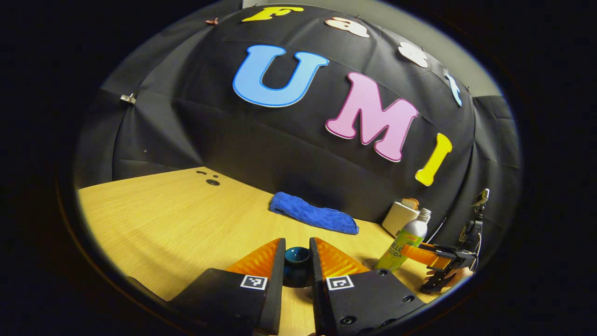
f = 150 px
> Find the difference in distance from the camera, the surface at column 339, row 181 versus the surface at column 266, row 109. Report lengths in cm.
7.3 centimeters
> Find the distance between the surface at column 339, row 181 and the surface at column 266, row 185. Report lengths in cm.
29.0 centimeters
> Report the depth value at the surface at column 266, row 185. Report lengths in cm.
58.2 centimeters
